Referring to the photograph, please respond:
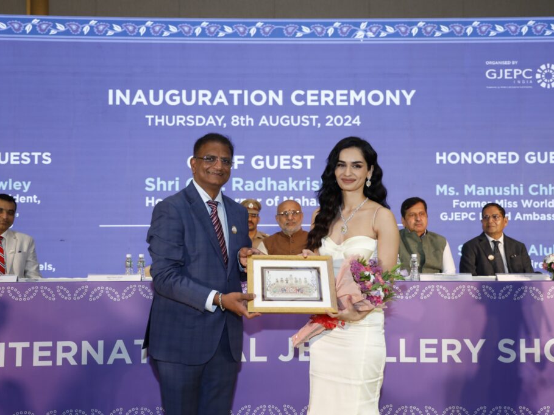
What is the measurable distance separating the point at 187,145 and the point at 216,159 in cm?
358

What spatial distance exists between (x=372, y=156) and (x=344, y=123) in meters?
3.29

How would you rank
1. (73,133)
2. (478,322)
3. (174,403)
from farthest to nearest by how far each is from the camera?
(73,133)
(478,322)
(174,403)

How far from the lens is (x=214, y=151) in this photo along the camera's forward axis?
2468mm

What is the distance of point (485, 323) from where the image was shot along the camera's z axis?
345 cm

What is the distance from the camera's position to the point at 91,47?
591 centimetres

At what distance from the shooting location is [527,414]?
340 centimetres

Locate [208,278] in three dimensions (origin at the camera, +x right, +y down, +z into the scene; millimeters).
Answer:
(-258, 266, 2418)

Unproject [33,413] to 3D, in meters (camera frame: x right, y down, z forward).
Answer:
(-1.24, 1.05, 3.31)

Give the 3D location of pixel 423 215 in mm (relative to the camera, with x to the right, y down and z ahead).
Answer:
(1202, 67, 5254)

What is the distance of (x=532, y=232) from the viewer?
593 centimetres

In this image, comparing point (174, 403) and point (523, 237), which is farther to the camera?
point (523, 237)

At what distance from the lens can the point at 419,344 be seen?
11.3 feet

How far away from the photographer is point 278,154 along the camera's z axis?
6.04 meters

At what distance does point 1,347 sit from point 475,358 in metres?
2.47

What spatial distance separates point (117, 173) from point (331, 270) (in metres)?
3.91

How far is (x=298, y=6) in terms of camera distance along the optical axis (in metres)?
6.49

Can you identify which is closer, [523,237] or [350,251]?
[350,251]

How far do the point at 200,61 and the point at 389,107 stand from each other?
5.93 feet

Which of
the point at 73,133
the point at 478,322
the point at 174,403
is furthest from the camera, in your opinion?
the point at 73,133

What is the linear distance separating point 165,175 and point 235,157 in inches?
26.2

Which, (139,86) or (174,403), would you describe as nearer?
(174,403)

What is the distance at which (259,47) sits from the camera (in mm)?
5999
